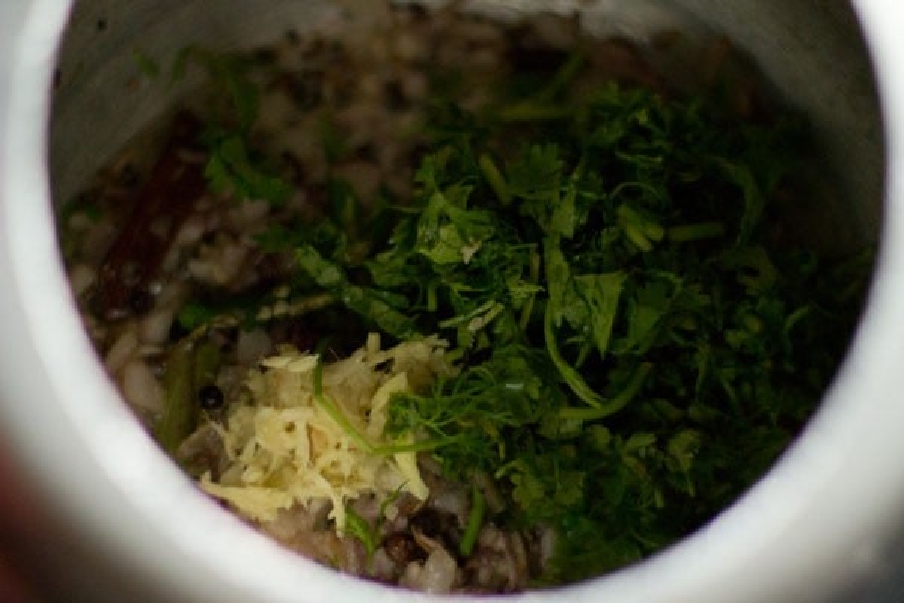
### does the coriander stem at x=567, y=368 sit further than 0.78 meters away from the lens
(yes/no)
No

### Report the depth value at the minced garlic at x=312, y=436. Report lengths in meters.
Estimated at 0.323 meters.

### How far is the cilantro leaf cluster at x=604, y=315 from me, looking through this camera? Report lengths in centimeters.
Depth: 32.6 centimeters.

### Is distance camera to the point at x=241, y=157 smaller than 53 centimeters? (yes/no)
Yes

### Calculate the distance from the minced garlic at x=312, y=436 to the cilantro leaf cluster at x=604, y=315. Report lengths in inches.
The distance is about 2.2 inches.

